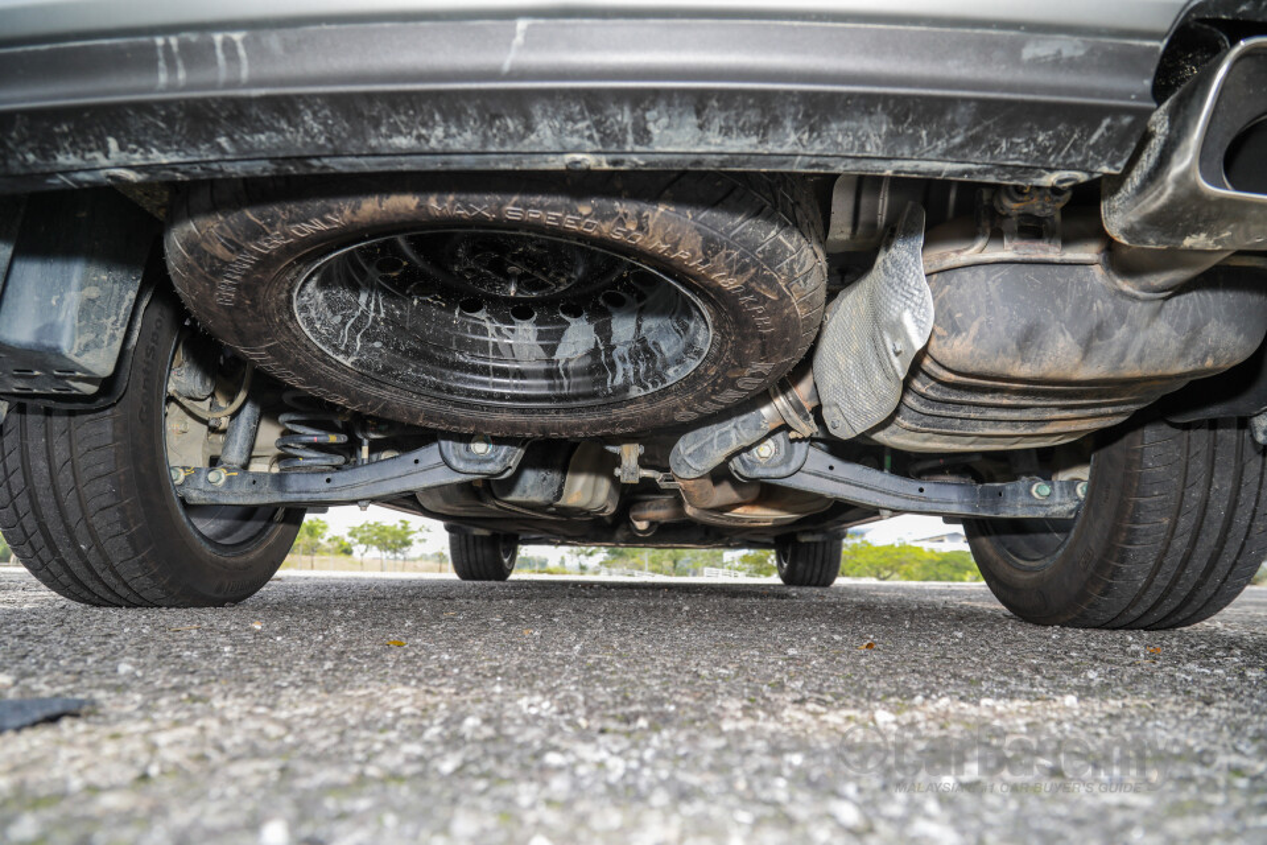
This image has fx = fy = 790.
**Question:** distance camera the coil spring @ column 310, row 435
Answer in inches.
**Answer:** 44.7 inches.

**Question:** Straight-line distance, the suspension arm @ column 351, row 477 to the coil spring @ column 310, row 435 in inches?
**Answer:** 4.4 inches.

**Question:** Not the length, the width: how wide is the coil spring @ column 310, row 435 in inches?
**Answer:** 4.5 inches.

**Question:** Roughly how long would you say the suspension arm @ column 351, row 477 is in inches?
**Answer:** 18.2 inches.

